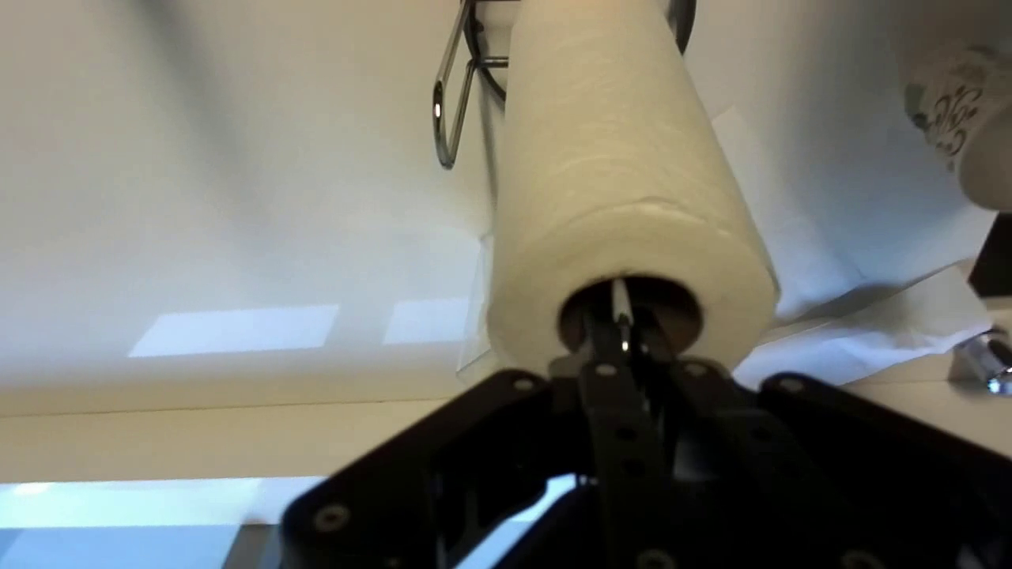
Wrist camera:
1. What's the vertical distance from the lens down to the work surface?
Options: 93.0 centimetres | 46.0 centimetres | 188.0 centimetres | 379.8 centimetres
46.0 centimetres
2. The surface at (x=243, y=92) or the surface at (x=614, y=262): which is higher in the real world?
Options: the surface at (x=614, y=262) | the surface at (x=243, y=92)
the surface at (x=614, y=262)
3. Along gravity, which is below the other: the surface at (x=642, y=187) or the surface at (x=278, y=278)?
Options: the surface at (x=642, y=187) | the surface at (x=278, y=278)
the surface at (x=278, y=278)
